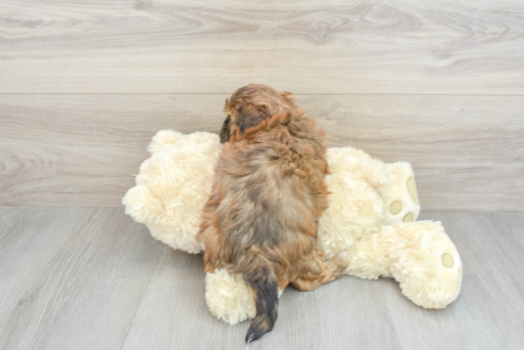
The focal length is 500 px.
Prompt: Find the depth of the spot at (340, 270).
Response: 62.3 centimetres

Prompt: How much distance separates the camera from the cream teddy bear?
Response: 61.6 centimetres

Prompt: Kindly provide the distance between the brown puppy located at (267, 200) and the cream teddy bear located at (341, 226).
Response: 12.4 centimetres

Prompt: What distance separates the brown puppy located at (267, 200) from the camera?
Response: 54.1 centimetres

